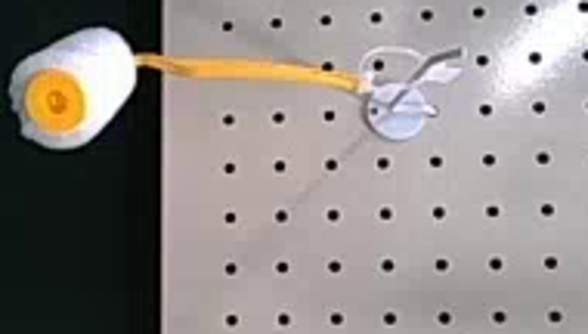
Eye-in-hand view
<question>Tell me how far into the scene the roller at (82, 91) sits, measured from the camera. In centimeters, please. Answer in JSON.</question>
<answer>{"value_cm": 27.3}</answer>
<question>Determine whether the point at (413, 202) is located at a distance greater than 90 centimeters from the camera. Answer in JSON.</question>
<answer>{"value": false}</answer>
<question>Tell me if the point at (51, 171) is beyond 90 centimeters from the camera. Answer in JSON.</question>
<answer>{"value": false}</answer>
